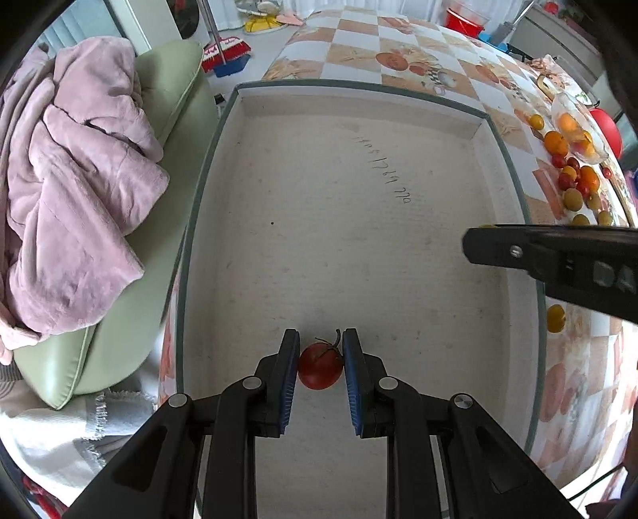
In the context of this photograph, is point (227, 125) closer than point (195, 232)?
No

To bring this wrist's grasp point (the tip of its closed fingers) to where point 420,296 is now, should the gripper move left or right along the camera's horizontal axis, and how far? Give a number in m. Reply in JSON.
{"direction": "right", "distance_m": 0.060}

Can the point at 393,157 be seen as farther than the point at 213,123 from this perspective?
No

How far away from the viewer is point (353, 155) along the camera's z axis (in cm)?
16.1

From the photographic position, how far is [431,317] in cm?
13.6

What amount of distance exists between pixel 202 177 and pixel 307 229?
0.071m

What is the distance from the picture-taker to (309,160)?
160 millimetres

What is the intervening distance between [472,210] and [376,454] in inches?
7.04

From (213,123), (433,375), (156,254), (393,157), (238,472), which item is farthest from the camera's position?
(213,123)

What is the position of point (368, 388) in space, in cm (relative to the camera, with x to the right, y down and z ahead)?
(1.5, 3.7, 7.1)

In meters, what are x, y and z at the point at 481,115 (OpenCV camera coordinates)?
(0.136, -0.134, 0.144)

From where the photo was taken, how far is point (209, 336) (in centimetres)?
12.4

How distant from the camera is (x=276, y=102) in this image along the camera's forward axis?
0.523 ft

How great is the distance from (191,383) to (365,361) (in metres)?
0.088

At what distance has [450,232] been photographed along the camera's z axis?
14.9cm

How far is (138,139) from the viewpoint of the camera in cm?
27.2

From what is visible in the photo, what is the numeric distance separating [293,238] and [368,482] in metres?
0.166

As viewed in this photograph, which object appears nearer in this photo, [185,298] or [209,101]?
[185,298]

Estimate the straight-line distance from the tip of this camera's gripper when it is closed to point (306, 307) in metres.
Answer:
0.019

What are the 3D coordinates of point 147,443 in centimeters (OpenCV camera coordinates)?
(-4.8, 4.7, 4.2)

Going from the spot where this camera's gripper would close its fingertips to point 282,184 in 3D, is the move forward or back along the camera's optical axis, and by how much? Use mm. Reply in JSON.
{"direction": "forward", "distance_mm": 24}

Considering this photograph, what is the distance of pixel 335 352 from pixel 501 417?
143 millimetres

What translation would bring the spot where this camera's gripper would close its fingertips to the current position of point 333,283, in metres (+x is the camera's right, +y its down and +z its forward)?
(0.007, -0.028, 0.010)

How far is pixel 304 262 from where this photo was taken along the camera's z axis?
0.143 meters

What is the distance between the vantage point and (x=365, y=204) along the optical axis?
152 mm

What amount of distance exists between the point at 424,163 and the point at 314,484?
0.237 meters

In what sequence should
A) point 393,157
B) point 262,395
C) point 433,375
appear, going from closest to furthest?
point 262,395 → point 433,375 → point 393,157
